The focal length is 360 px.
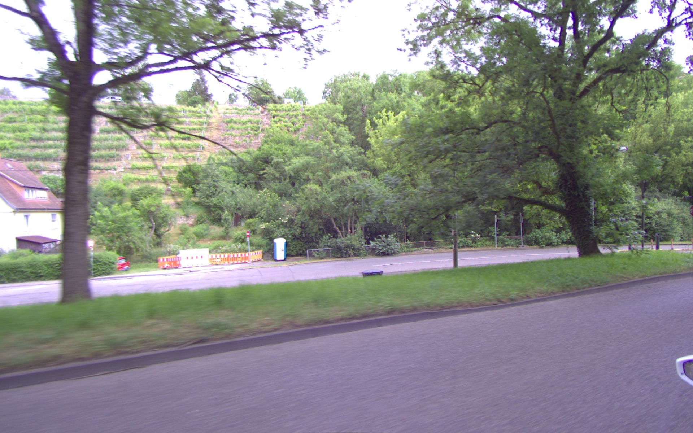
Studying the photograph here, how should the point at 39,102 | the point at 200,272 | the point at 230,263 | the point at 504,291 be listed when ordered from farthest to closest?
1. the point at 230,263
2. the point at 200,272
3. the point at 39,102
4. the point at 504,291

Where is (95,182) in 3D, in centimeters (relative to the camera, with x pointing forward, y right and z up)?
(5303, -3785, 523)

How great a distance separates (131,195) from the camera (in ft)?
150

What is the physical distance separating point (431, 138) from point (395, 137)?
3.95 feet

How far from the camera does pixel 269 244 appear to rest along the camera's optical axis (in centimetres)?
3795

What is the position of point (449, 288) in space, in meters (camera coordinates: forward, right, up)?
(6.45, 1.82, -1.21)

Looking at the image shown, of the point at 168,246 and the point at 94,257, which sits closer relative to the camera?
the point at 94,257

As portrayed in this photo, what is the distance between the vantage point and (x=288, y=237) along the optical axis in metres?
38.1

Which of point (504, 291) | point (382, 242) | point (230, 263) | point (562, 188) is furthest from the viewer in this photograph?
point (230, 263)

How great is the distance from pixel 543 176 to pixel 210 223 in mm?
40335

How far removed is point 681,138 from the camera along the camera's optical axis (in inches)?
1402

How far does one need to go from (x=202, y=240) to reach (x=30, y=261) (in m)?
17.2

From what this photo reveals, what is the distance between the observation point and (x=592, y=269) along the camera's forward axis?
9239 millimetres

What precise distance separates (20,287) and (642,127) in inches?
2225

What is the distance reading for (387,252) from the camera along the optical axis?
30.6 m

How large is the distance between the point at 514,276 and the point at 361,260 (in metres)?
20.1

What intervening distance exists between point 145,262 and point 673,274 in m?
37.8

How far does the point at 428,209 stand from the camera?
13250 mm

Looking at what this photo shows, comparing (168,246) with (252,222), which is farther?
(252,222)

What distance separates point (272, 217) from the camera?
38.1 m

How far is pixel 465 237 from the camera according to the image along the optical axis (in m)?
32.1

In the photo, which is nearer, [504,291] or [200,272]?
[504,291]

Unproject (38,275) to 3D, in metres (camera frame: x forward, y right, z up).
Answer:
(27.59, -24.16, -4.24)
